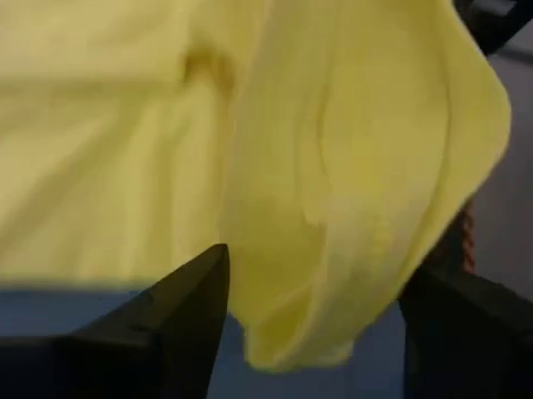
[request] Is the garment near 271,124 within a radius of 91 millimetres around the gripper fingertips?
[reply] Yep
